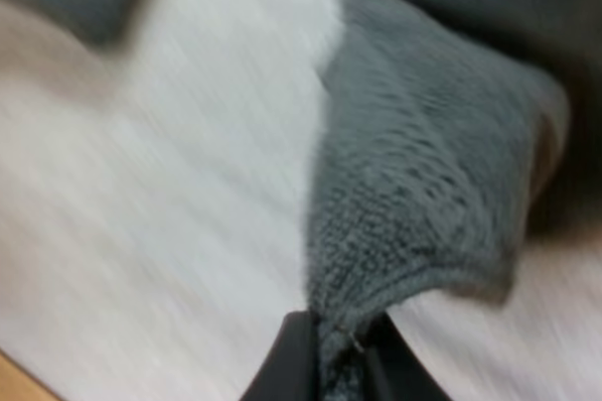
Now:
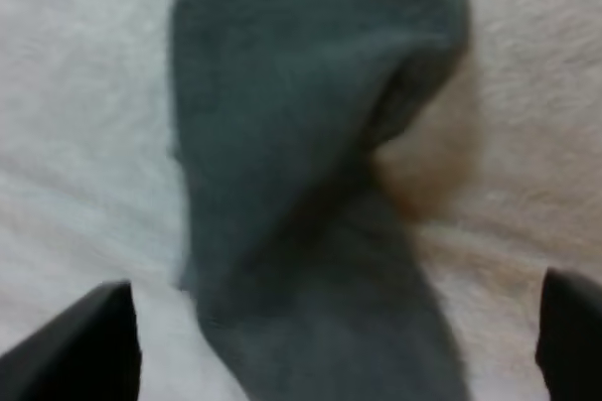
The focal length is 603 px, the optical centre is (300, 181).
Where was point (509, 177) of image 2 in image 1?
out of view
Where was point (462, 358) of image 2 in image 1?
out of view
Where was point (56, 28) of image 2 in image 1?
[308, 28]
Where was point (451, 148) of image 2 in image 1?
out of view
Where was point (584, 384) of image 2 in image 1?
on the gripper
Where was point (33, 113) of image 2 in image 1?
[272, 117]
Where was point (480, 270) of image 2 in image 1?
out of view
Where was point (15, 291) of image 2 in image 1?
[232, 294]
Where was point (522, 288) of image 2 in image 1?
out of view
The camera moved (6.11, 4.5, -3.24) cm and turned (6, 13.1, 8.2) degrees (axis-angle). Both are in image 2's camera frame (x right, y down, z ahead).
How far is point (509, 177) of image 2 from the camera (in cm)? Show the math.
Same point in image 1: out of view, so can't triangulate
Estimated depth ≈ 30.8 cm
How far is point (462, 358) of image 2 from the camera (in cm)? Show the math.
Same point in image 1: out of view, so can't triangulate
Estimated depth ≈ 30.9 cm
